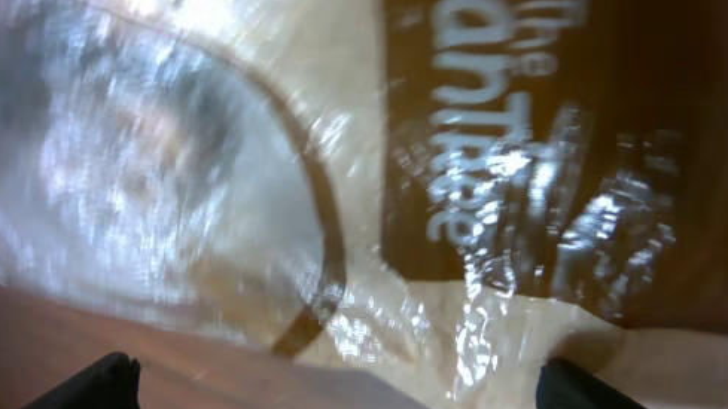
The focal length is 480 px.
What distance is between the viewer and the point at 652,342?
9.1 cm

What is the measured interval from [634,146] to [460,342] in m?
0.053

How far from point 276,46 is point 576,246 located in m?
0.073

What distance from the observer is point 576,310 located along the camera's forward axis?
0.094 m

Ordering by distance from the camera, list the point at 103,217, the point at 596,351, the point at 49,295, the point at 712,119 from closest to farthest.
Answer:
the point at 712,119 < the point at 596,351 < the point at 103,217 < the point at 49,295

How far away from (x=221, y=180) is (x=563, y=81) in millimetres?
82

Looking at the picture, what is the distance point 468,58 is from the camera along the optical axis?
0.286 ft

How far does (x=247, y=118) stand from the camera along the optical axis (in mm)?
111

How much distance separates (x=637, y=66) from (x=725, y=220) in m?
0.029

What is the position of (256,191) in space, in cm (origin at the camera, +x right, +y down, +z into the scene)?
(-2.6, -0.3, 11.8)

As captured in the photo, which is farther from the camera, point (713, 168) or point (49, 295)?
point (49, 295)

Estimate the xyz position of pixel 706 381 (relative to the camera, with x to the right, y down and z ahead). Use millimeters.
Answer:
(62, 32, 89)

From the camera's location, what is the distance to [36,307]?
199mm

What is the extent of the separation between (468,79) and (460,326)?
0.052 meters

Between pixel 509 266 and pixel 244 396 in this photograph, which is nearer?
pixel 509 266

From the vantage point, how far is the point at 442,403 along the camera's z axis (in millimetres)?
113

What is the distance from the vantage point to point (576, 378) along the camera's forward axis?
8.4 cm

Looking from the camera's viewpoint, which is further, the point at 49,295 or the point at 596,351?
the point at 49,295

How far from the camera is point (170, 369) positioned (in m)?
0.170

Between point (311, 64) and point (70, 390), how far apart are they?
2.90 inches

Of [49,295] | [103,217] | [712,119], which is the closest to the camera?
[712,119]

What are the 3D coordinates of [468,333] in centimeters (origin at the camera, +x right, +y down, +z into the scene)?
(2.2, 2.8, 10.5)

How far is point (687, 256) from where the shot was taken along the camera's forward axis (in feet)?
0.273
